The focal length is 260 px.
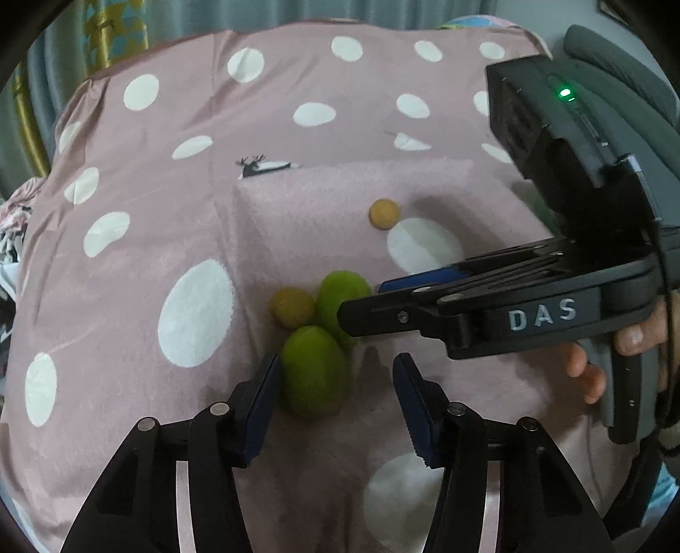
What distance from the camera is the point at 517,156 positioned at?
10.5cm

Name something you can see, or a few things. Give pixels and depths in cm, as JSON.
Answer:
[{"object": "fuzzy pink blanket", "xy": [322, 200], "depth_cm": 21.7}, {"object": "small round yellow-brown fruit", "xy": [292, 307], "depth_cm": 15.0}]

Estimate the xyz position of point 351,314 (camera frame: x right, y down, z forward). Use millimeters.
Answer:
(6, 12, 124)

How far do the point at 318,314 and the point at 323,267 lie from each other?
0.051 meters

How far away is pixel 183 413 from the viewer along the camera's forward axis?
0.386 feet

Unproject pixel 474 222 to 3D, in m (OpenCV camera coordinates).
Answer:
(0.133, -0.066, 0.224)

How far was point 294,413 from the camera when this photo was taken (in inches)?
5.05

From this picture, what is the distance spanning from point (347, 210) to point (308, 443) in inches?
7.16

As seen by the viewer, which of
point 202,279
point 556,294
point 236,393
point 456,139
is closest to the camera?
point 556,294

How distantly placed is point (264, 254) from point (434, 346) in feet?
0.435

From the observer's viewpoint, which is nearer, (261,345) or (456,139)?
(261,345)

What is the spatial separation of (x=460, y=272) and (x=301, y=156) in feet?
0.783

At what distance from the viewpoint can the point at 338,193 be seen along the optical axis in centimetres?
22.2

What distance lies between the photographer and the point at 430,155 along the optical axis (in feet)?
0.839

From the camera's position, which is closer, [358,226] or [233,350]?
[233,350]

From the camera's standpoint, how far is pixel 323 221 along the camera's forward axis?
8.34 inches

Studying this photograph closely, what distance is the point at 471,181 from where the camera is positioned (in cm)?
24.8

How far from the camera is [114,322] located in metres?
0.148
